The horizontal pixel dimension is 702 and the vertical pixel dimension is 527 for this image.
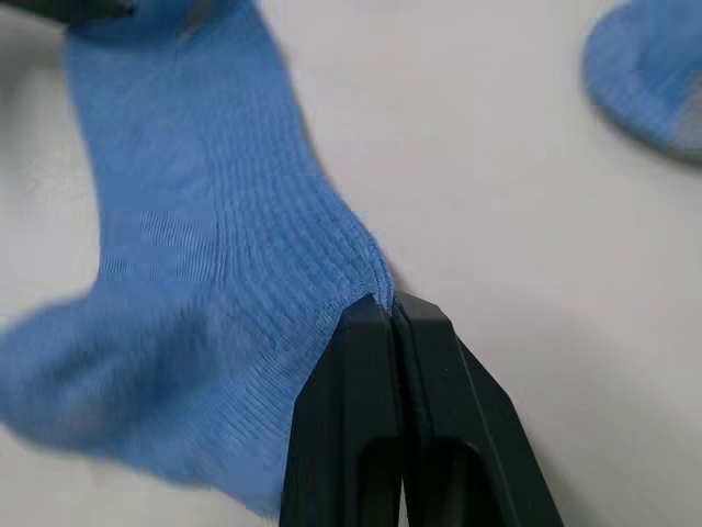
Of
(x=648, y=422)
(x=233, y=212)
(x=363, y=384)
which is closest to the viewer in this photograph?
(x=363, y=384)

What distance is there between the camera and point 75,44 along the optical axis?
0.18 m

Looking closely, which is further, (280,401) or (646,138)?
(646,138)

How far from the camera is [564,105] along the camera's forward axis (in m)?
0.15

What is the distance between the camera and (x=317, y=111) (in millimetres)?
151

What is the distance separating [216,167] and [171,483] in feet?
0.31

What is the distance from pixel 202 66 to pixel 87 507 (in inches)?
6.00

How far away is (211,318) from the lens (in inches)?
4.48

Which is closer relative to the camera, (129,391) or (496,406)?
(496,406)

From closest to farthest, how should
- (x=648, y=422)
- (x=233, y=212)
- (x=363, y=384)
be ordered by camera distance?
(x=363, y=384)
(x=648, y=422)
(x=233, y=212)

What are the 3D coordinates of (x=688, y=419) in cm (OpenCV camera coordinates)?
(7.9, 3.6, 9.9)

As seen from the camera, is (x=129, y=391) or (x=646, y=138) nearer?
(x=129, y=391)

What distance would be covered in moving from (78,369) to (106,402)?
1.3 centimetres

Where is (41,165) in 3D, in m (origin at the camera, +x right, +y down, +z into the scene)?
(-0.118, -0.038, 0.163)

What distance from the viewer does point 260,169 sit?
137mm

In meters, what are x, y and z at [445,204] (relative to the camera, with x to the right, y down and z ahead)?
(0.029, -0.017, 0.127)

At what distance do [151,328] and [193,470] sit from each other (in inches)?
1.47

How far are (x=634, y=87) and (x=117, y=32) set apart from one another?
197 mm

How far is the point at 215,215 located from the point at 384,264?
2.24 inches

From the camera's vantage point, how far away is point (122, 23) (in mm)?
174

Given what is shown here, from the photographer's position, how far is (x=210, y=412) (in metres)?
0.10

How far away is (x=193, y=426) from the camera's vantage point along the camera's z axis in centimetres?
10.5

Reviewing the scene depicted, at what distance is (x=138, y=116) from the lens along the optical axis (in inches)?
6.44
